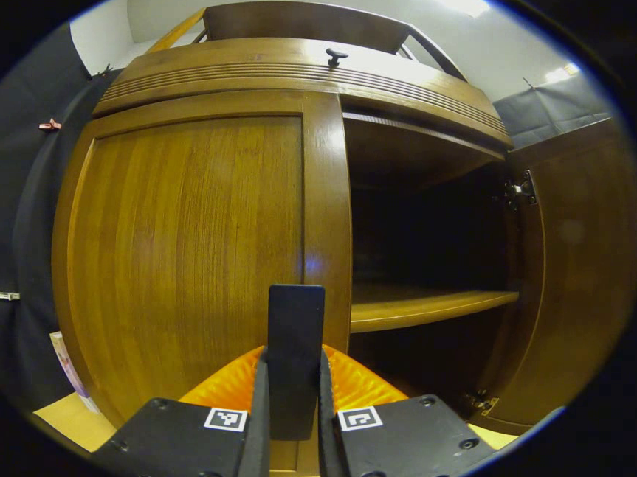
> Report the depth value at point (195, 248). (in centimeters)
15.3
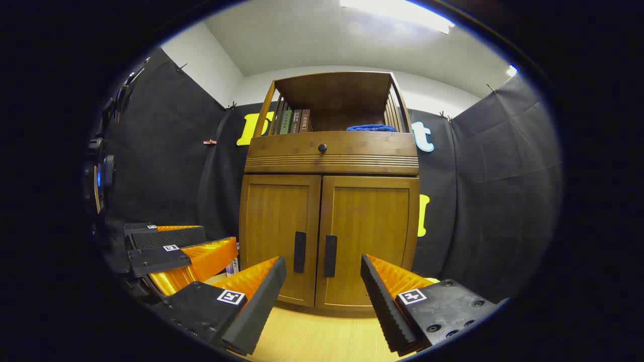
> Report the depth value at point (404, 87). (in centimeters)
117.7
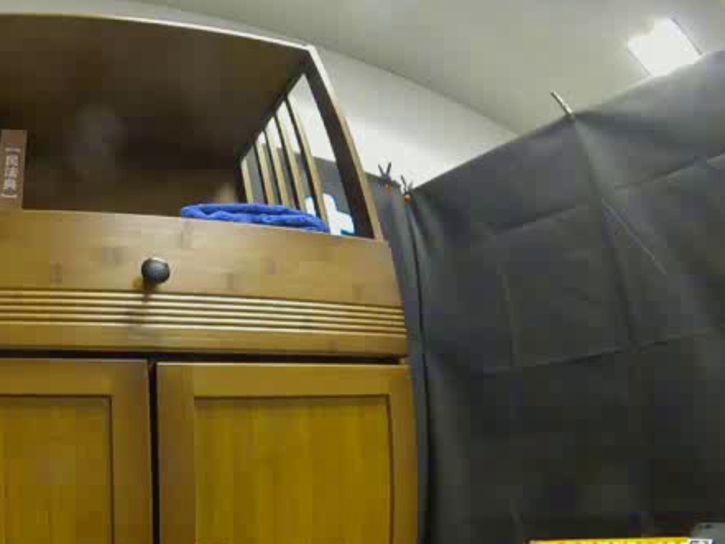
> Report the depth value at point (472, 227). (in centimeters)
147.2
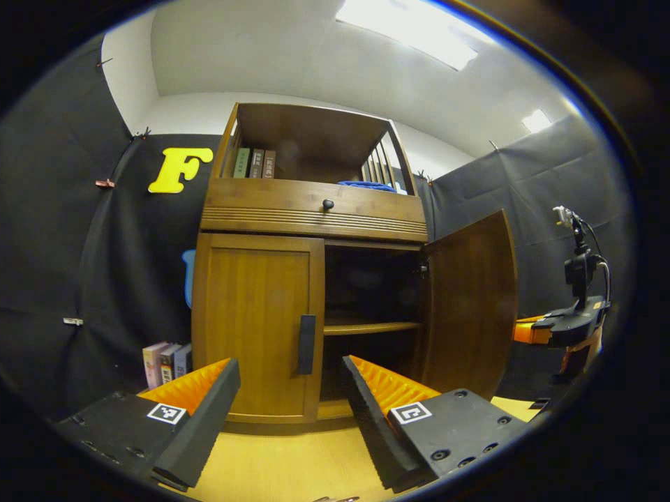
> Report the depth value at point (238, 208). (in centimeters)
45.4
